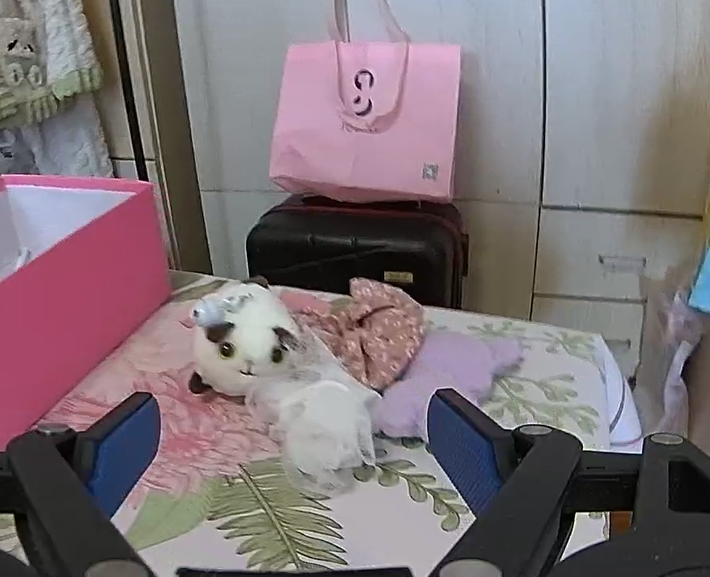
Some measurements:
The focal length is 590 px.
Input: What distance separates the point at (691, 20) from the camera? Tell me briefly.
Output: Close to 0.849 m.
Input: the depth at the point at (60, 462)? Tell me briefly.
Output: Close to 0.082 m.
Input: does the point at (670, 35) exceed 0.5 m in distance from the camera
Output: yes
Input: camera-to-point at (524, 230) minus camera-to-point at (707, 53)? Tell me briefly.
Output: My estimate is 0.251 m.
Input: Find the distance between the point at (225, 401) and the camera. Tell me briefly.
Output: The point at (225, 401) sits about 0.400 m away.
